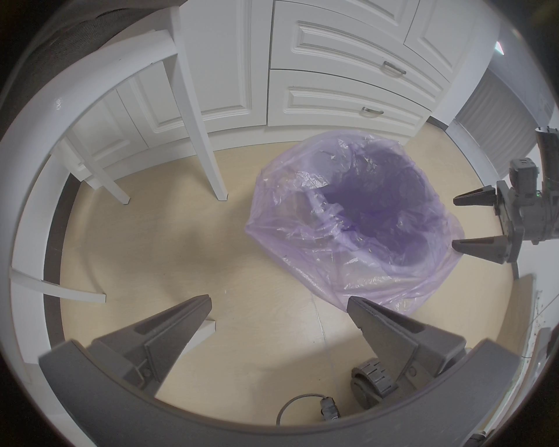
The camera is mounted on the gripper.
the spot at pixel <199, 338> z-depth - 203mm
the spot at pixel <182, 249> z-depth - 347mm
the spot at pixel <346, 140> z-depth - 204mm
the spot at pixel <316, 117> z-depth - 445mm
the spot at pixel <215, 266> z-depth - 339mm
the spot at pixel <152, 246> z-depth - 340mm
